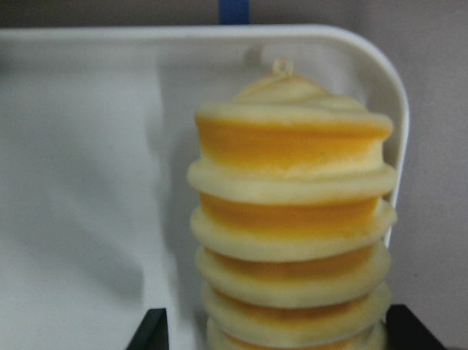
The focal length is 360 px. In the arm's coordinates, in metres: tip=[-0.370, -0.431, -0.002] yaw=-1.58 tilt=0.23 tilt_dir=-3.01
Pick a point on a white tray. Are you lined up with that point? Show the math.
White tray: at (100, 102)
Where the gripper would land: (273, 309)
Offset right in the image ≈ -0.061 m
Offset up in the image ≈ 0.095 m
Image right, in the arm's axes = (cos(yaw), sin(yaw)) = (cos(-1.58), sin(-1.58)) = (-0.009, -1.000)
Image up, in the arm's axes = (-sin(yaw), cos(yaw)) = (1.000, -0.009)
Move = offset right × image right + offset up × image up = -0.061 × (-0.009, -1.000) + 0.095 × (1.000, -0.009) = (0.096, 0.060) m
Target = tip + move = (-0.370, -0.431) + (0.096, 0.060) = (-0.274, -0.371) m
Length of the move = √(0.096² + 0.060²) = 0.113 m
Lined up (within 0.02 m)? 0.113 ≥ 0.02, so no
